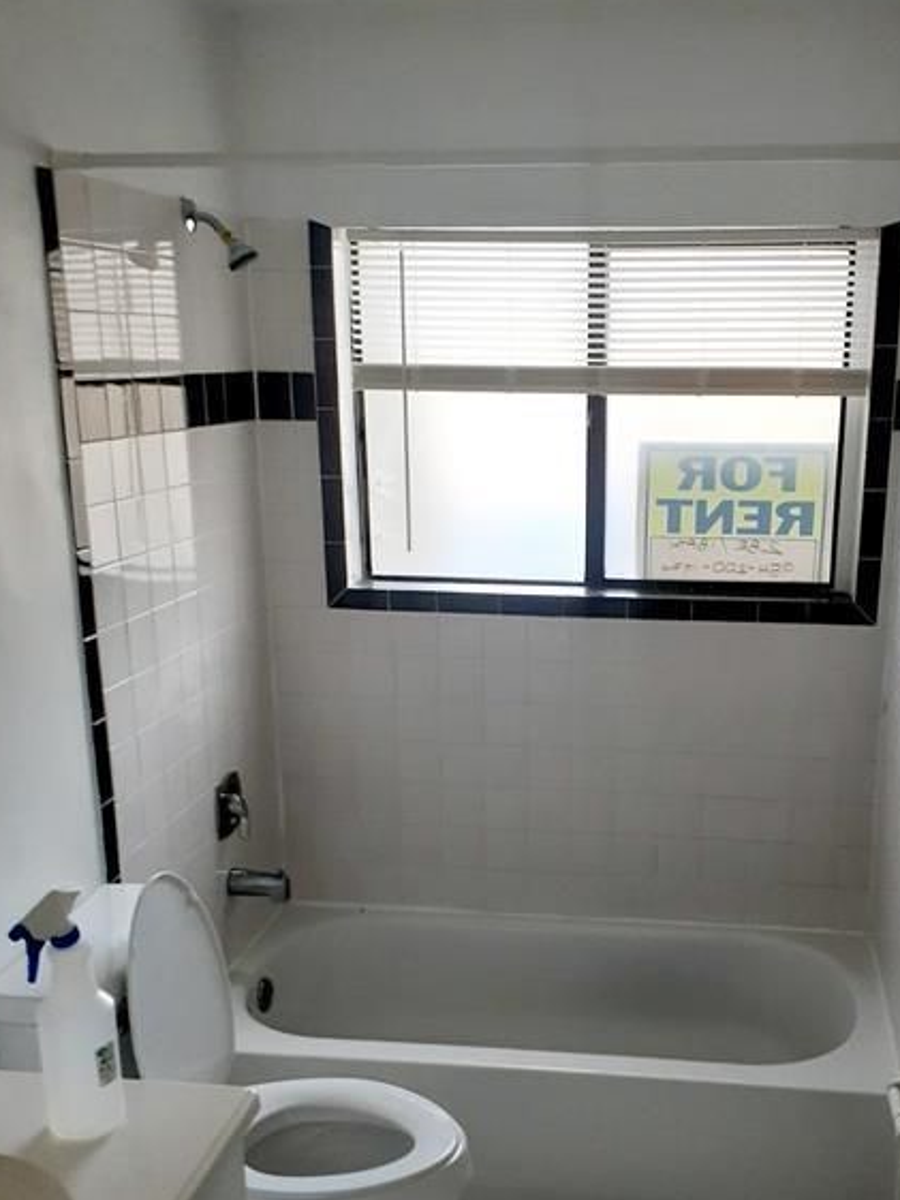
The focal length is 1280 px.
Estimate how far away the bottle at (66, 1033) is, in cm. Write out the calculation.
Edges: (47, 893), (95, 1142)
Actual span ≈ 30.5 cm
Apparent span = √((95 - 47)² + (1142 - 893)²) = 254 px
Distance = focal length × actual span / apparent span = 1280 × 30.5 / 254 = 153.7 cm
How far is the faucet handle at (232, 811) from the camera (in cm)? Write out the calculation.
Edges: (230, 771), (233, 838)
Actual span ≈ 15.3 cm
Apparent span = √((233 - 230)² + (838 - 771)²) = 67 px
Distance = focal length × actual span / apparent span = 1280 × 15.3 / 67 = 292.3 cm
